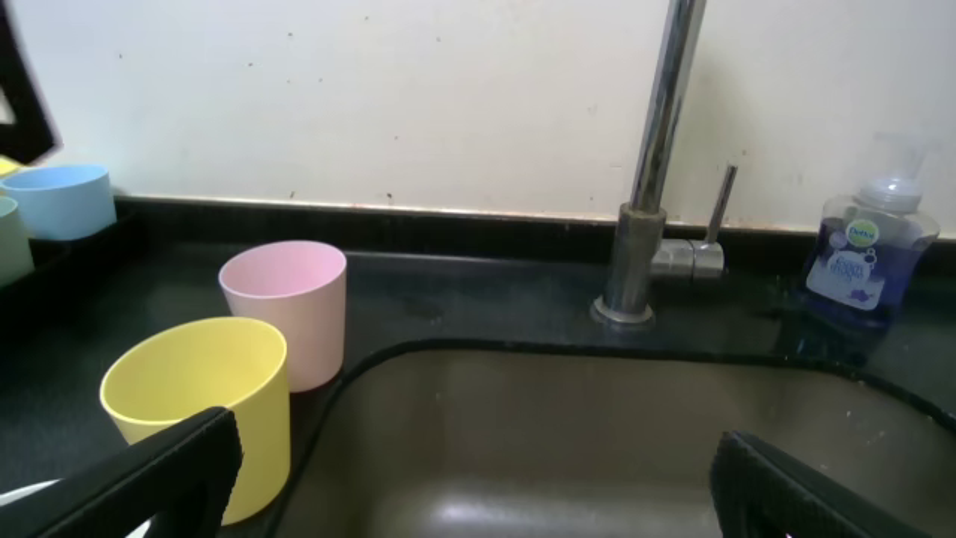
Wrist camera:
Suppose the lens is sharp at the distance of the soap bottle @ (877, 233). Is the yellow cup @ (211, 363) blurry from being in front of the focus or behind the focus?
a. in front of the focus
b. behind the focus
a.
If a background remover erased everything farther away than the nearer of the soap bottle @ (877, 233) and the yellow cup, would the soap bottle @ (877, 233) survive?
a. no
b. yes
a.
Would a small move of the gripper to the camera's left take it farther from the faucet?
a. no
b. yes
b.
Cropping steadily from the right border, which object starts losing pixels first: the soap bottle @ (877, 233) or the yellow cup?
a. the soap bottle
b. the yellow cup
a.
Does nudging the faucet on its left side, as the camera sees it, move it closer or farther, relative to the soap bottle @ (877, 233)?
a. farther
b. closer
b.
